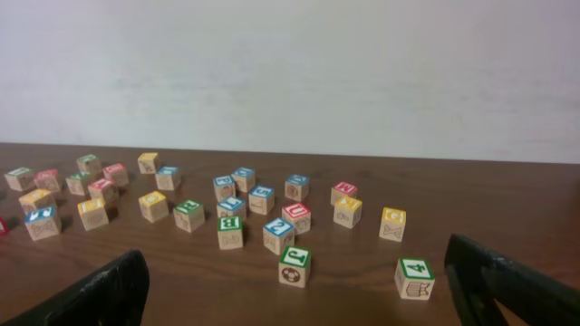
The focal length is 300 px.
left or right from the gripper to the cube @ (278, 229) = Left
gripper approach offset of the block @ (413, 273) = 0.160 m
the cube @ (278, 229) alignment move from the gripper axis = 0.012 m to the left / 0.161 m down
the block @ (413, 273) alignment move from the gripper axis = 0.132 m to the right / 0.163 m down
